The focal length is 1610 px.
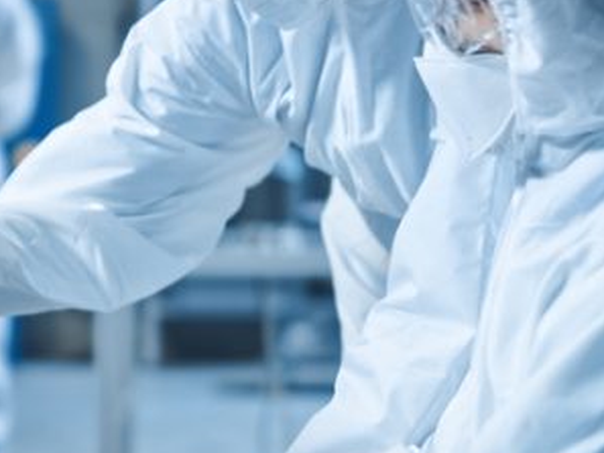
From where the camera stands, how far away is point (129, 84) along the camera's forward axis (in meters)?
1.77

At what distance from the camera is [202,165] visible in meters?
1.79

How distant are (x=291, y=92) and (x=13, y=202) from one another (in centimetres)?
32

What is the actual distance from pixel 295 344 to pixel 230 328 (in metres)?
1.53

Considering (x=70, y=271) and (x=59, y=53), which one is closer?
(x=70, y=271)

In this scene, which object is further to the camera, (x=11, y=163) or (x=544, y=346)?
(x=11, y=163)

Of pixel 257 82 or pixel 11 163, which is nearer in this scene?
pixel 257 82

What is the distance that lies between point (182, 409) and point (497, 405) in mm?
4372

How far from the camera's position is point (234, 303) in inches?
244

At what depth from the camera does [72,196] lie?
1724 millimetres

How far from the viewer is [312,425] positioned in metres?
1.44

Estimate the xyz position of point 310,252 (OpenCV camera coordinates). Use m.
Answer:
(0.02, 0.06, 3.41)

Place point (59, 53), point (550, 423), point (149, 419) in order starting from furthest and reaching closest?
point (59, 53), point (149, 419), point (550, 423)

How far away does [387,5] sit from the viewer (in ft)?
5.44

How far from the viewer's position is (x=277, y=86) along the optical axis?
1.74 m

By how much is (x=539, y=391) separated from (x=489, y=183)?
46 centimetres

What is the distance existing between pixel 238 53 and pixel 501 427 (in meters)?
0.86

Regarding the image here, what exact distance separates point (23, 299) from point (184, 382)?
428 centimetres

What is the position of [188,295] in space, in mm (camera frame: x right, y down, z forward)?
(-433, 263, 6115)

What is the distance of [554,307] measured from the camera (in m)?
0.99

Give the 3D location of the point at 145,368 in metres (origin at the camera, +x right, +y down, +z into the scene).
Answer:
(-0.60, 0.54, 6.15)

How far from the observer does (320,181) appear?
6024 mm

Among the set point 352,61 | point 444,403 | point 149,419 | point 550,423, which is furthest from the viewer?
point 149,419
